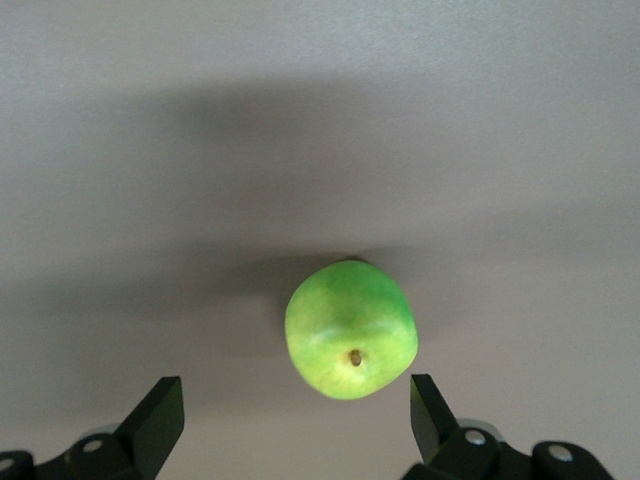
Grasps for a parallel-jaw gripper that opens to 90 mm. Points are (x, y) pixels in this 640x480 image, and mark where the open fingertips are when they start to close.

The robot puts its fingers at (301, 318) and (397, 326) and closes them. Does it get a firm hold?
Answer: No

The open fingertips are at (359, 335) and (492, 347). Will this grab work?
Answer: No

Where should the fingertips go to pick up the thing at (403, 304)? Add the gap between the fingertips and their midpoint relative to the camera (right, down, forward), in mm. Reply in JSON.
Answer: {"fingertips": [[280, 328], [420, 316]], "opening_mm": 90, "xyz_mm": [18, 52, 248]}

